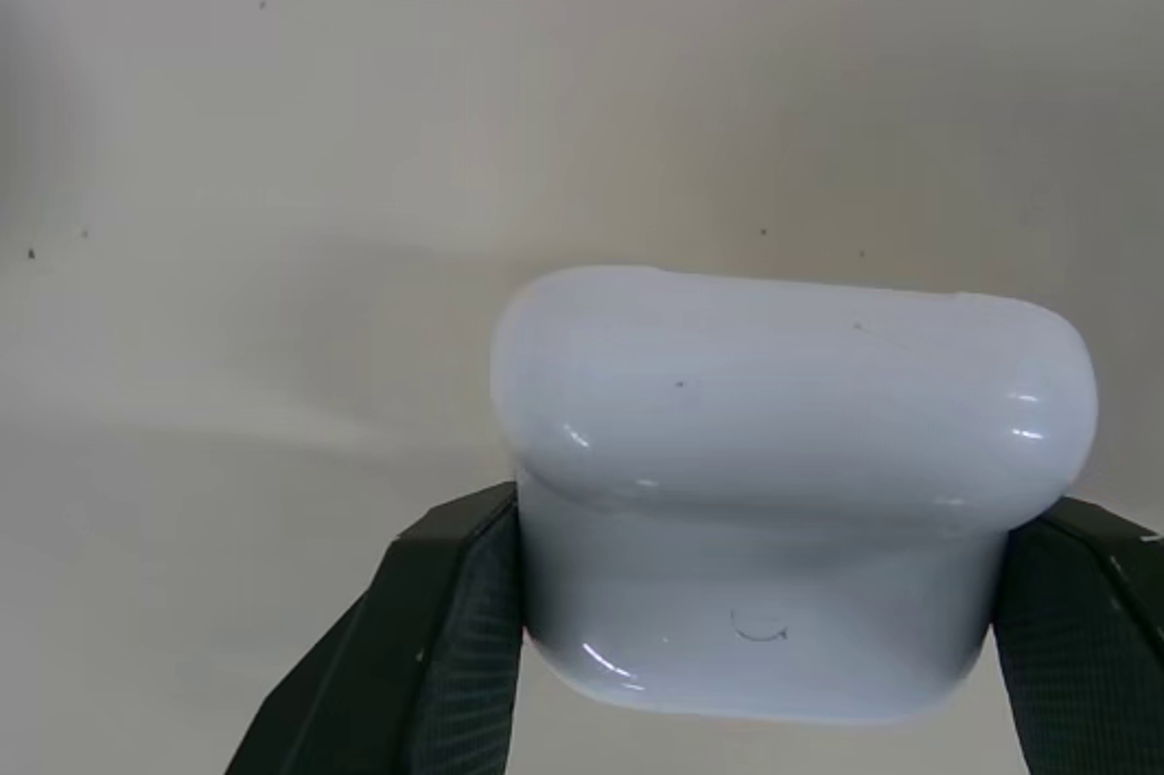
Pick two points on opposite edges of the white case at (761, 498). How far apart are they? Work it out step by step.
Actual size ≈ 5.0 cm
Edge pixels: (518, 479), (1030, 520)
Size in the image = √((1030 − 518)² + (520 − 479)²) = 514 px
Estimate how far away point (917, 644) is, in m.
0.088
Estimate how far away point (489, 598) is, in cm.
8.1
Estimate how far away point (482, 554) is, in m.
0.078
